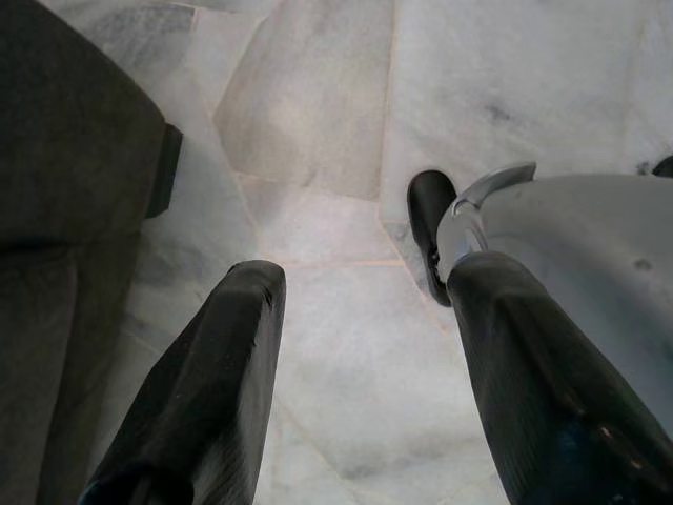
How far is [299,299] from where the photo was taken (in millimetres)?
650

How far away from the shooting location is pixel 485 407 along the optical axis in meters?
0.083

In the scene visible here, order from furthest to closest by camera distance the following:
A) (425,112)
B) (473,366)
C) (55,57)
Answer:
(425,112)
(55,57)
(473,366)

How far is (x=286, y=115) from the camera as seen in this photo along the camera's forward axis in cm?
61.3

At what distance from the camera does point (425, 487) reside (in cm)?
68.1

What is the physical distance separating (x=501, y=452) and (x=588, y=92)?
63.1 cm

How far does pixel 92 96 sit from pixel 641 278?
0.454 m

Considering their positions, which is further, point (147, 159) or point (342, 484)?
point (342, 484)

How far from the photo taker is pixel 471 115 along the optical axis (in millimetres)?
587

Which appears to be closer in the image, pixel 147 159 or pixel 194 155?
pixel 147 159

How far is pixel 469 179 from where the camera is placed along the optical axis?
597 millimetres

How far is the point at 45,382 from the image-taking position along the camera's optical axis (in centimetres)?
42.5

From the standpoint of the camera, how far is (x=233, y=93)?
24.36 inches

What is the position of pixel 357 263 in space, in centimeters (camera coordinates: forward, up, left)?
(62.8, -1.9, -2.9)

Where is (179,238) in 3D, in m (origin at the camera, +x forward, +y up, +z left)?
(0.660, 0.019, 0.245)

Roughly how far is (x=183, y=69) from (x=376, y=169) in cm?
31.9

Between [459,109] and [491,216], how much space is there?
0.382 meters
